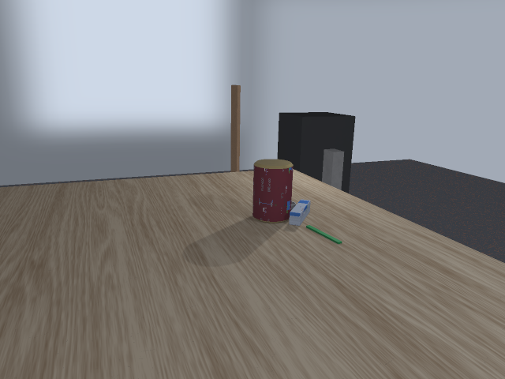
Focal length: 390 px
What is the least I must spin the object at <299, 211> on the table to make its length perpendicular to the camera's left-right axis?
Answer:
19°.
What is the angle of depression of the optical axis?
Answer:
15°.
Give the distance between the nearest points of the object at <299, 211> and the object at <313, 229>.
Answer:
0.012 m.
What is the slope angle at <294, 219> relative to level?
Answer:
90°.
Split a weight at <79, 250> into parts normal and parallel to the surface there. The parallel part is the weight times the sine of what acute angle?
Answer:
0°.
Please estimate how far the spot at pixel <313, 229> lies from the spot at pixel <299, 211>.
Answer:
0.048 m.
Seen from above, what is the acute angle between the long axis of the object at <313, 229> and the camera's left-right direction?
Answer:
60°.
